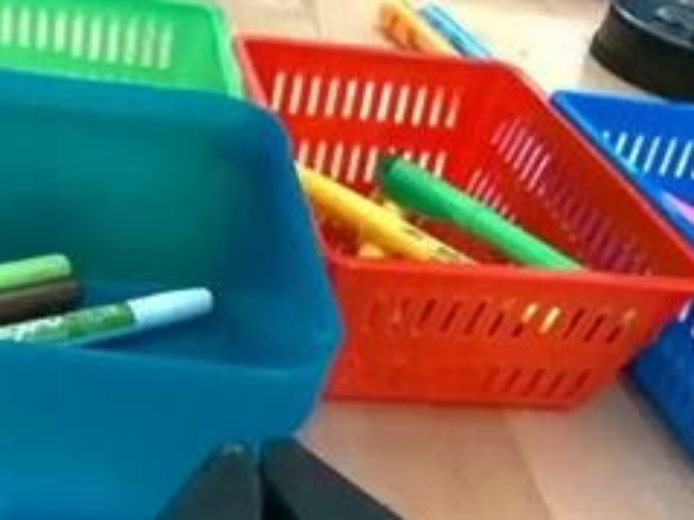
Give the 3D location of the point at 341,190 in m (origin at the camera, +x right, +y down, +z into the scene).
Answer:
(-0.003, -0.024, 0.341)

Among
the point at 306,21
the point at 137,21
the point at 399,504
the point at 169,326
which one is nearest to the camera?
the point at 399,504

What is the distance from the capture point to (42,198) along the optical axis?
271 mm

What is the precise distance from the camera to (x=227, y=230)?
280mm

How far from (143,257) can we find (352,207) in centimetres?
8.1

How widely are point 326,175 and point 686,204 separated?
143 millimetres

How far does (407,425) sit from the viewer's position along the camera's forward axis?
27.9 centimetres

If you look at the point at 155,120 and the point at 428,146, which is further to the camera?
the point at 428,146

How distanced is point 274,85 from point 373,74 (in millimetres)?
38

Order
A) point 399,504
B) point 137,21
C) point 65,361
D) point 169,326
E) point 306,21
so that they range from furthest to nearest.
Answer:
point 306,21, point 137,21, point 169,326, point 399,504, point 65,361

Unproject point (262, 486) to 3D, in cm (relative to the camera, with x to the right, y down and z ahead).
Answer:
(-0.8, 2.2, 9.2)

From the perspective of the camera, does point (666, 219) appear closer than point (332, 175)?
Yes

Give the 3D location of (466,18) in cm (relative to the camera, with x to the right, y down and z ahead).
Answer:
(7.0, -15.0, 63.2)

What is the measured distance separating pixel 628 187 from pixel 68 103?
169 mm

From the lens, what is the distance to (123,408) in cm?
17.4

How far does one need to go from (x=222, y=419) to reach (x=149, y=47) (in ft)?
0.728

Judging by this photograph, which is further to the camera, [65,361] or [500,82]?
[500,82]

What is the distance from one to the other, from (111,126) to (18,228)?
44 mm

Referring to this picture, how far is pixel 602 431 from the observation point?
301 millimetres

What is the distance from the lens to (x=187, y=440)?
181 mm

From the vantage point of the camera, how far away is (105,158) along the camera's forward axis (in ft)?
0.878

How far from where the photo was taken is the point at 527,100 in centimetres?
36.5

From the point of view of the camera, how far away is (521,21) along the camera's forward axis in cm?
65.7
